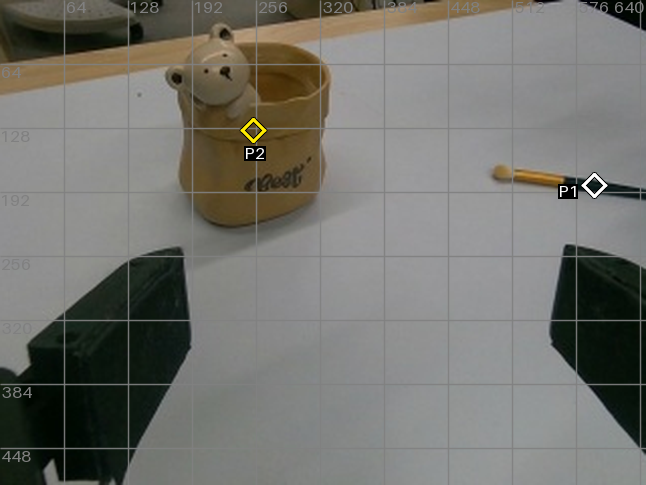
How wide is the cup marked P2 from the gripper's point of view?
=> 7.1 centimetres
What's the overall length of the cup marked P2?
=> 10.0 centimetres
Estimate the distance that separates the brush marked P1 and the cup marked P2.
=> 24.4 centimetres
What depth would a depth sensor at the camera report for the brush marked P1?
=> 30.6 centimetres
